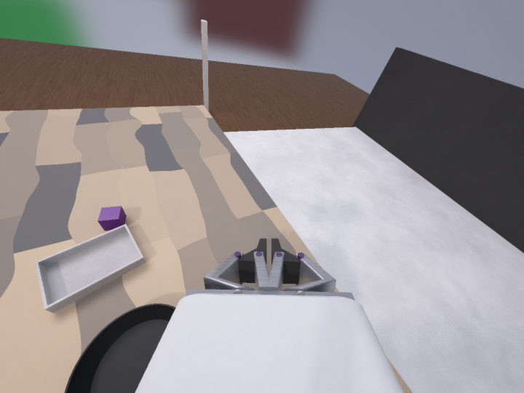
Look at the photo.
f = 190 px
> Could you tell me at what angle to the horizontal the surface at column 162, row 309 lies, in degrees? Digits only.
61
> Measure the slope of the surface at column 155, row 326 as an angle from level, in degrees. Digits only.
0
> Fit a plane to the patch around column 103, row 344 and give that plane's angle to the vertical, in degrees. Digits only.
33
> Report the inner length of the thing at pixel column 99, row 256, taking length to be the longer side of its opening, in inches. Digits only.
2.4
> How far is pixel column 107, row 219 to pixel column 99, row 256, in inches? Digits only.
1.3
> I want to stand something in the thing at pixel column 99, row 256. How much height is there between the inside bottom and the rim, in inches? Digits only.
0.4
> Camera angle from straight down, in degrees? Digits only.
45
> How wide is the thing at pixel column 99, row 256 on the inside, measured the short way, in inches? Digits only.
1.6
